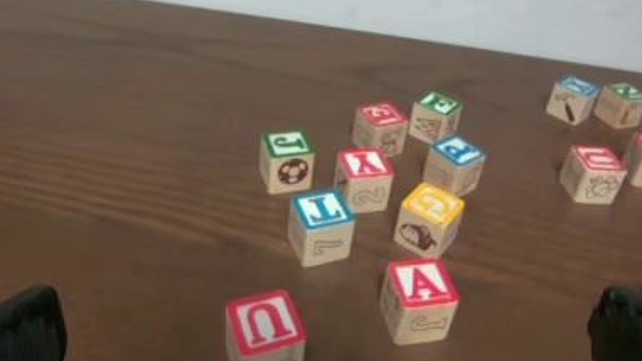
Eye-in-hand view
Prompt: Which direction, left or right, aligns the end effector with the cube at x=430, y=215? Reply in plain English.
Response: Hmm, right.

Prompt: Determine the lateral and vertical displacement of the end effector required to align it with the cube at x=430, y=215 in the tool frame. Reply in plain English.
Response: The alignment correction needed for the cube at x=430, y=215 in the gripper's frame is 63 mm right and 118 mm down.

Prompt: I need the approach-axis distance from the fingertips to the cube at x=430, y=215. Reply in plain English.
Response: 195 mm or so.

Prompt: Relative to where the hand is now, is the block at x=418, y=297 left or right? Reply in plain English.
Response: I'd say right.

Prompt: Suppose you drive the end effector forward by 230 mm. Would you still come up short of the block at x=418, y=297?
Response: no

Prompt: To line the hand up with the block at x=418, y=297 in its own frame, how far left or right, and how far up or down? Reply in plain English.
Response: It's 47 mm right and 124 mm down in the gripper's frame.

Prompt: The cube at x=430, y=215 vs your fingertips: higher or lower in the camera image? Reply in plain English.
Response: In the camera image, the cube at x=430, y=215 appears higher than the fingertips.

